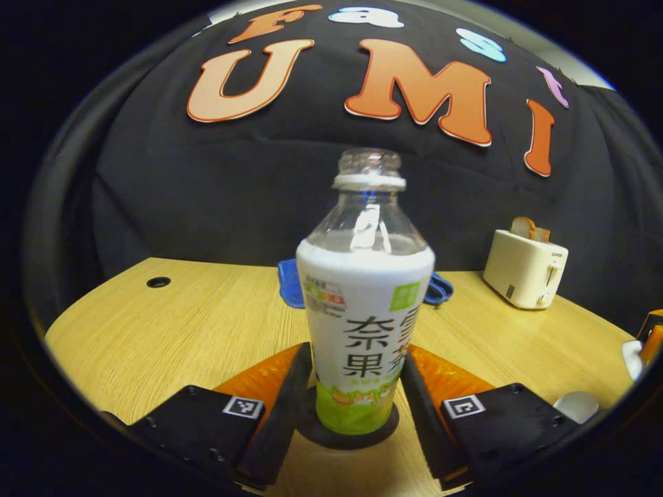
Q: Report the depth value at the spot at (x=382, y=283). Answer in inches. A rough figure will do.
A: 3 inches
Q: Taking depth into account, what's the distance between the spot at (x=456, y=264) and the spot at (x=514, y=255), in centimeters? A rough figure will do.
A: 17 centimeters
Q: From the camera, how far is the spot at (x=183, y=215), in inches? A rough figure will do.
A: 16 inches
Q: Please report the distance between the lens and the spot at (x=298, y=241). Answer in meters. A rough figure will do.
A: 0.46 meters
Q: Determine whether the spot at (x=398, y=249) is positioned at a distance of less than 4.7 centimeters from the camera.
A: No
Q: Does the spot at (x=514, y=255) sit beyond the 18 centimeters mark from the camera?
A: Yes
